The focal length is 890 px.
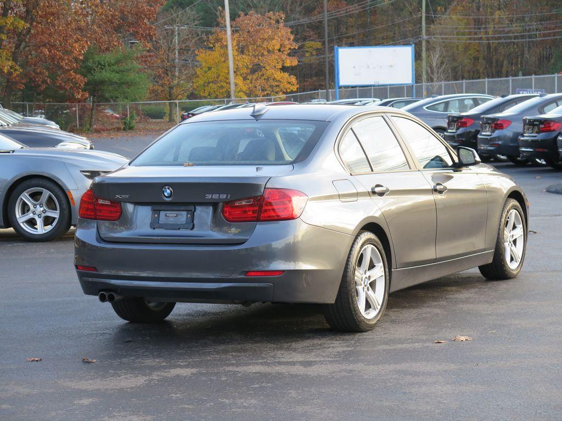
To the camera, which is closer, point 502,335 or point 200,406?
point 200,406

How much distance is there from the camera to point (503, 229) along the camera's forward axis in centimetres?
766

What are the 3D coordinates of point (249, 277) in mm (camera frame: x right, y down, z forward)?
(-188, 398, 5289)

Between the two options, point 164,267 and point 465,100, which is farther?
point 465,100

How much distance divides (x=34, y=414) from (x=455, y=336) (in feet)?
9.09

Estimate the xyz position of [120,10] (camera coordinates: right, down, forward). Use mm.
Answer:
(-8971, -11180, 49500)

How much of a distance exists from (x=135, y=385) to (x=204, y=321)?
1.69 metres

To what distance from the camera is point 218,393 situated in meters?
4.64

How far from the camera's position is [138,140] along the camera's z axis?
42.5 m

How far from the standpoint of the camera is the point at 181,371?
510cm

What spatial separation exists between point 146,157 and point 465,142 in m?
16.6

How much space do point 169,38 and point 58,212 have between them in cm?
5978

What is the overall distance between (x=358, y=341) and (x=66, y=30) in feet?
121

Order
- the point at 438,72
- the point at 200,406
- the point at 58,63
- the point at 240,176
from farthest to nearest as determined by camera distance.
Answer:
the point at 438,72 > the point at 58,63 > the point at 240,176 > the point at 200,406

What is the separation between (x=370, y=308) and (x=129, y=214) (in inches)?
68.6

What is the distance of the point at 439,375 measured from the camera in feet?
16.1

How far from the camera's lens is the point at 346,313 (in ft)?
18.9

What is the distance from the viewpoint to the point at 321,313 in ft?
21.7

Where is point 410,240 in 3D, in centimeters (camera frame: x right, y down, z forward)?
(94, 22, 639)

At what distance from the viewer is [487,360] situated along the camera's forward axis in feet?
17.0

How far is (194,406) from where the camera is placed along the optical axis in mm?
4422

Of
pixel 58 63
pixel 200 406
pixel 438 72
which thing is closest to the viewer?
pixel 200 406

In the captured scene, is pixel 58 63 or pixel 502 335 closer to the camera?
pixel 502 335
